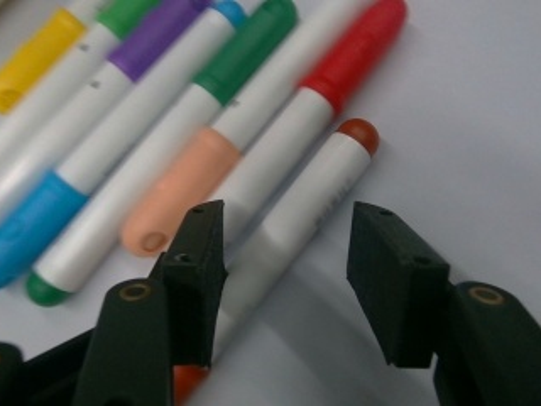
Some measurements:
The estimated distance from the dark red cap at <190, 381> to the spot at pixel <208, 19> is 4.7 inches.
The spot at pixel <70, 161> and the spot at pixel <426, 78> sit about 5.1 inches from each other.
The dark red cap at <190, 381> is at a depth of 3.5 inches.
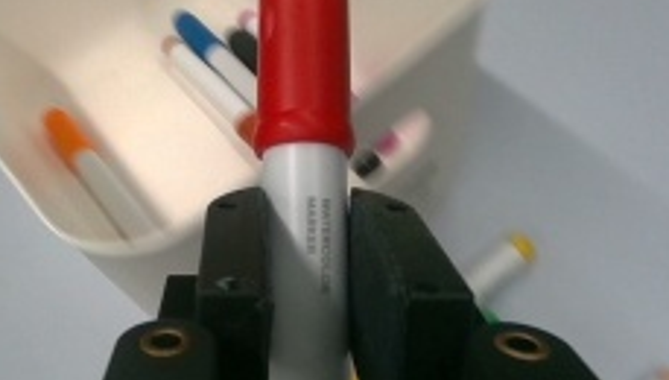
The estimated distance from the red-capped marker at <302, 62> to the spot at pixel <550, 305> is 9.2 inches.
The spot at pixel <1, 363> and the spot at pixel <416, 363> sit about 12.1 inches from each other.
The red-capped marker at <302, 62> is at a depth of 4.5 inches.
